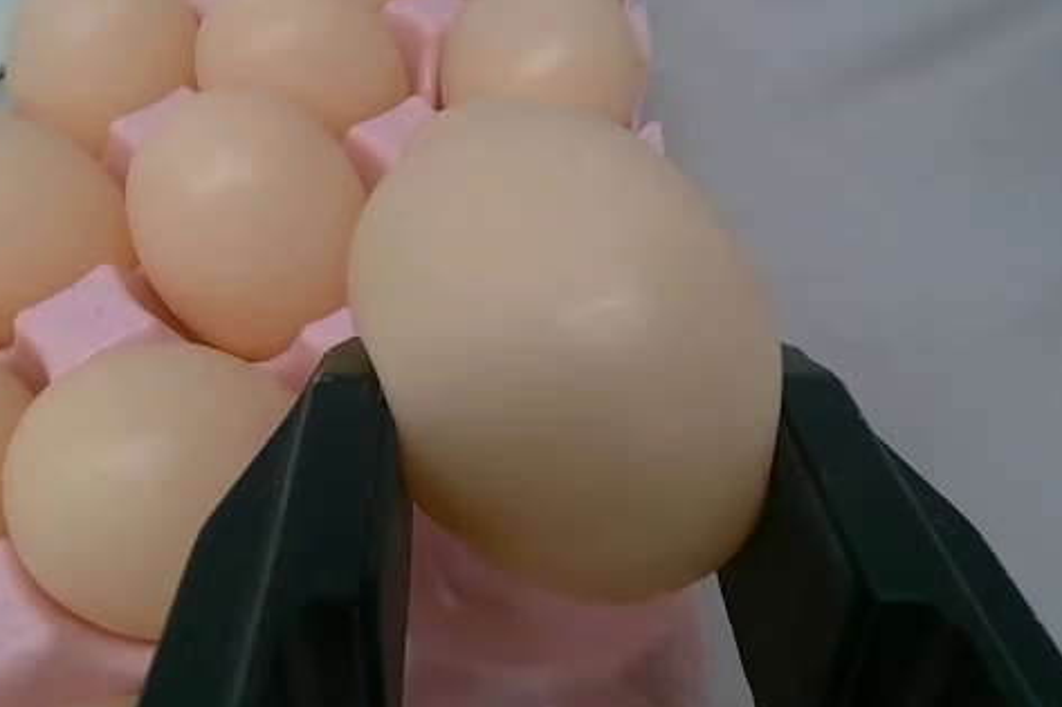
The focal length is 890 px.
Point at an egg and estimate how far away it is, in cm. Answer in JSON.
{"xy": [564, 322], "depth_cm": 7.0}
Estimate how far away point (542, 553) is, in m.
0.074
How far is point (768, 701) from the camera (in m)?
0.074
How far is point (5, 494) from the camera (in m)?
0.104
